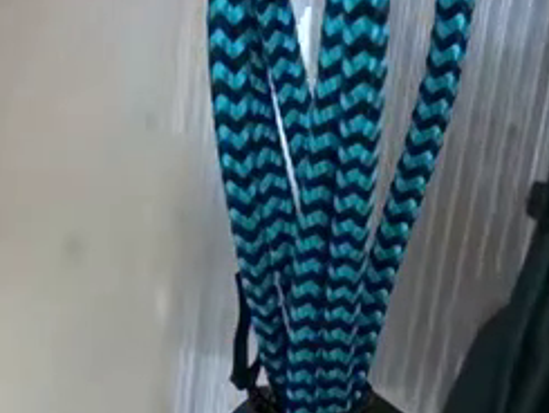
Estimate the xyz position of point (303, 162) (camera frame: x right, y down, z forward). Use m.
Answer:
(0.003, -0.005, 0.081)

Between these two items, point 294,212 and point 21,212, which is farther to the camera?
point 21,212

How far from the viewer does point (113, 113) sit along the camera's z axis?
5.49 inches

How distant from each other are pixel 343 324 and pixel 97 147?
0.246 ft

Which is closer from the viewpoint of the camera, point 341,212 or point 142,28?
point 341,212

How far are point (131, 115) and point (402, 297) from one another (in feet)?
0.202

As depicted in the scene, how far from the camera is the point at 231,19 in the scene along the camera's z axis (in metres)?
0.079

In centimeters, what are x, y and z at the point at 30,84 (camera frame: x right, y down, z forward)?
(-4.7, -2.3, 14.1)

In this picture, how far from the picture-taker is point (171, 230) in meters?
0.141

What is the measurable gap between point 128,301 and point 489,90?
0.078 meters

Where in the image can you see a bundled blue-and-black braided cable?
(330, 106)

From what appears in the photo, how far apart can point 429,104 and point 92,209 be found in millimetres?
76

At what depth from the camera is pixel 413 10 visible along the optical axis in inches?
5.13

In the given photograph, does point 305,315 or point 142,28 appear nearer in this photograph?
point 305,315

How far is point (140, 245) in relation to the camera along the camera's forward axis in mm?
142

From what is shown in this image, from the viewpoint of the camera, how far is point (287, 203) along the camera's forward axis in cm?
8.3

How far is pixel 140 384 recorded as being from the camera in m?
0.145

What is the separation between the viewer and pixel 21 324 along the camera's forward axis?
147 mm
